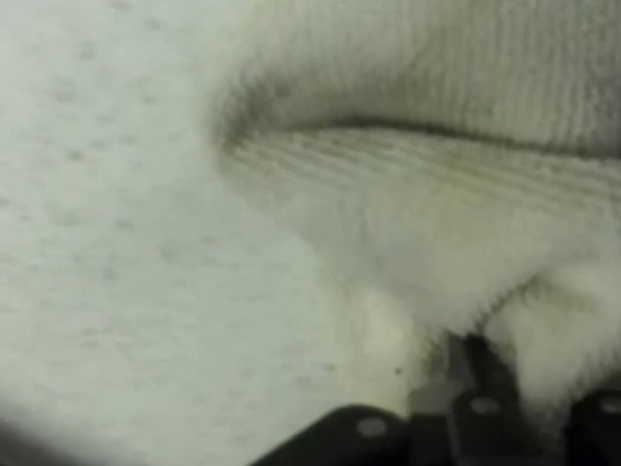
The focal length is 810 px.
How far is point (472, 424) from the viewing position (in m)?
0.12

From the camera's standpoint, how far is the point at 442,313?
153 mm

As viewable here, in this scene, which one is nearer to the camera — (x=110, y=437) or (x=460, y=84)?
(x=460, y=84)

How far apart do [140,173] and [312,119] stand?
44mm

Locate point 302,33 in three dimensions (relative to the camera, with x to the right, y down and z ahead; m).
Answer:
(-0.001, -0.036, 0.149)

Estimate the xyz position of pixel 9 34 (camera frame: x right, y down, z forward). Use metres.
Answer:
(-0.060, -0.040, 0.167)

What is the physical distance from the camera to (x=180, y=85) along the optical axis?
16.7cm

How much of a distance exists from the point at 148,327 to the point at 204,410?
26 mm

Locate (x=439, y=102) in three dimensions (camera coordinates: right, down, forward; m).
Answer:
(0.024, -0.024, 0.147)

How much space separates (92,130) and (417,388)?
0.09 meters

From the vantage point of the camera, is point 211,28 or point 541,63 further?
point 211,28

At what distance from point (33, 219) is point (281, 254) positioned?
0.06m

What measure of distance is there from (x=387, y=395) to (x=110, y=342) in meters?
0.07

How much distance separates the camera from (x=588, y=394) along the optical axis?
0.13 metres

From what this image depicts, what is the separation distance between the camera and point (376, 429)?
0.385ft

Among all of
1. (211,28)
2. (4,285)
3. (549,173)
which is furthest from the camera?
(4,285)

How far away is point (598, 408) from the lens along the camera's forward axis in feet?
0.41

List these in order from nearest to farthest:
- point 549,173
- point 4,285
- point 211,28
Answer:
point 549,173, point 211,28, point 4,285

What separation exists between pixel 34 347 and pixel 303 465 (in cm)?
11.2

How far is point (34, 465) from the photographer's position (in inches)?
8.47

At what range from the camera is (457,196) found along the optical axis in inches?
5.69

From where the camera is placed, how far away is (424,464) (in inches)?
4.68

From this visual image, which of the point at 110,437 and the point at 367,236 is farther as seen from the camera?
the point at 110,437
